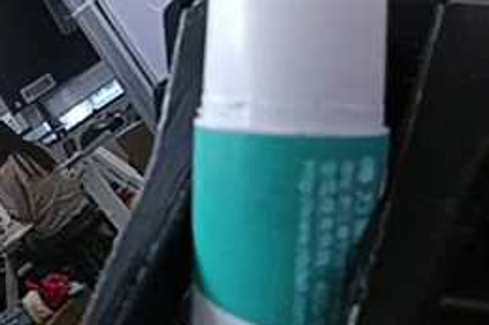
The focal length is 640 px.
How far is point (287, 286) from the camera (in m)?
0.065
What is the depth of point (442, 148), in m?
0.074
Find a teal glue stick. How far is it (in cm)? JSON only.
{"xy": [291, 121], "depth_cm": 6.3}
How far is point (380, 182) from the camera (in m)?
0.070
